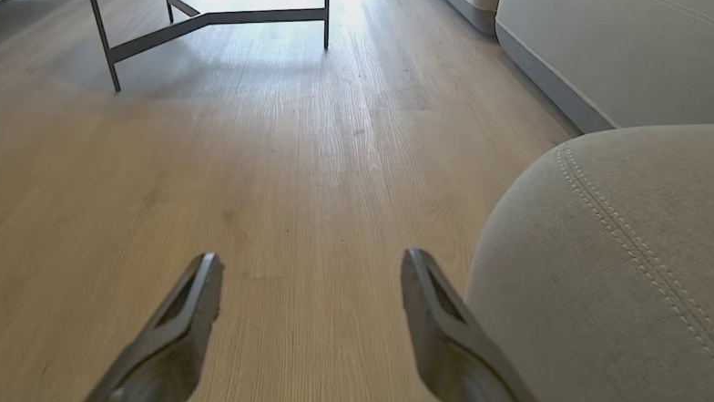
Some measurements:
Q: Could you tell me how far apart the spot at (x=24, y=338) and the grey seat near (x=682, y=321) really are?
(A) 118.4 cm
(B) 195.6 cm
(C) 71.6 cm
A: (C)
Q: Depth reading at the grey seat near (x=682, y=321)?
(A) 105.5 cm
(B) 23.8 cm
(C) 50.1 cm
(D) 11.3 cm
A: (B)
Q: Which is closer to where the photo was taken from, the spot at (x=99, y=324) or the spot at (x=368, y=27)?
(A) the spot at (x=368, y=27)
(B) the spot at (x=99, y=324)
A: (B)
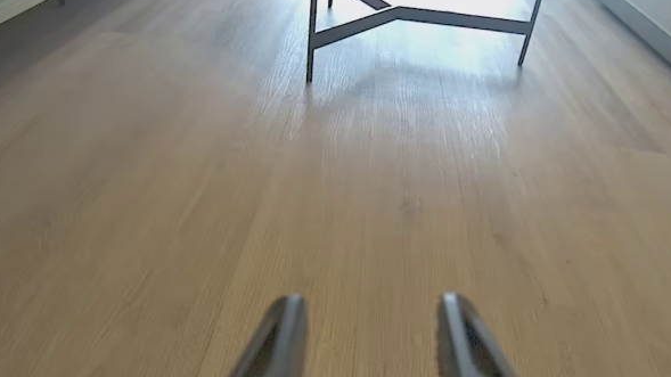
Q: Could you tell me how far apart the spot at (x=352, y=75) and the spot at (x=463, y=132) really are?
(A) 36.8 cm
(B) 24.4 cm
(C) 55.6 cm
A: (A)
Q: Depth reading at the spot at (x=141, y=269)?
(A) 82.9 cm
(B) 158.2 cm
A: (A)
Q: Which is closer to where the photo was taken from, the spot at (x=352, y=75) or the spot at (x=607, y=204)?
(A) the spot at (x=352, y=75)
(B) the spot at (x=607, y=204)
A: (B)
